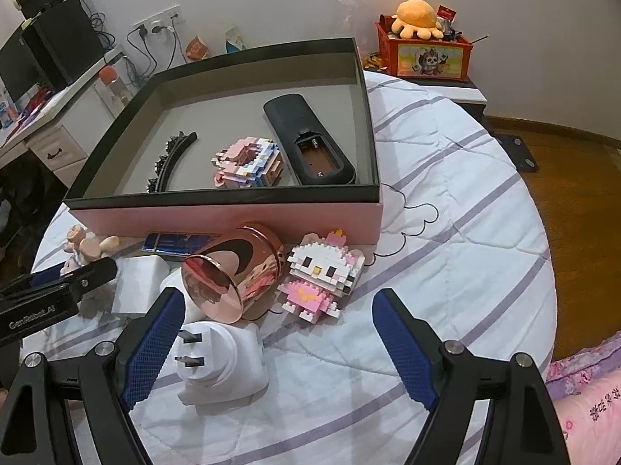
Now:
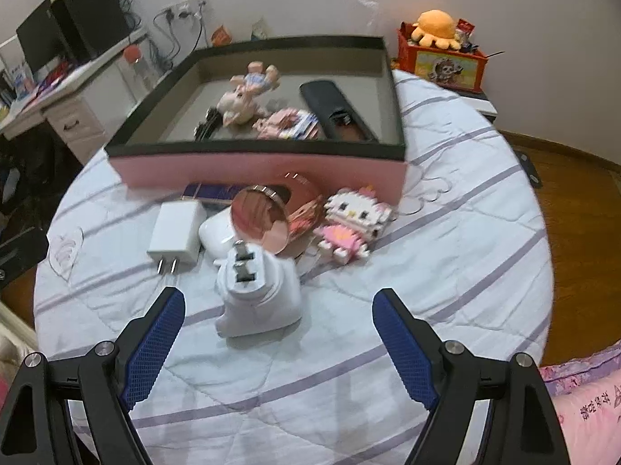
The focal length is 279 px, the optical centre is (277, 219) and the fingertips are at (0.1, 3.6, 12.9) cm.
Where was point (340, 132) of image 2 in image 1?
[308, 159]
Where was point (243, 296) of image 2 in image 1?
[195, 379]
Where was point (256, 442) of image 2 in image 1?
out of view
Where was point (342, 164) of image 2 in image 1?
[305, 211]
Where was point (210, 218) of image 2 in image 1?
[171, 272]
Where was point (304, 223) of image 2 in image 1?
[267, 280]
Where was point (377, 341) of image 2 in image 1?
[349, 407]
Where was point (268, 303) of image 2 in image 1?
[224, 383]
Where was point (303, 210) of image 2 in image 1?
[266, 266]
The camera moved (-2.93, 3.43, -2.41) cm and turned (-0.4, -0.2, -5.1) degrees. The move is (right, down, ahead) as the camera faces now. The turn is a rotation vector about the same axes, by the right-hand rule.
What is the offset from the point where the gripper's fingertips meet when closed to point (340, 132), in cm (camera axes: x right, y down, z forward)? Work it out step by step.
Same point in image 1: (308, 159)
Lens distortion: too large to triangulate
Depth ~ 24.8 cm
Right of the camera ~ 6.0 cm
Down from the camera ~ -8.1 cm
Offset = (right, down, depth) - fingertips = (6.0, -8.1, 24.8) - (0.1, 3.6, 12.9) = (5.9, -11.7, 11.9) cm
Between the fingers? no
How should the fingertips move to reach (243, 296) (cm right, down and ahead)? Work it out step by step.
Same point in image 1: (195, 379)
Lens distortion: too large to triangulate
Depth ~ 14.2 cm
Right of the camera ~ -1.8 cm
Down from the camera ~ 4.1 cm
Offset = (right, down, depth) - fingertips = (-1.8, 4.1, 14.2) - (0.1, 3.6, 12.9) = (-1.9, 0.5, 1.3) cm
Between the fingers? maybe
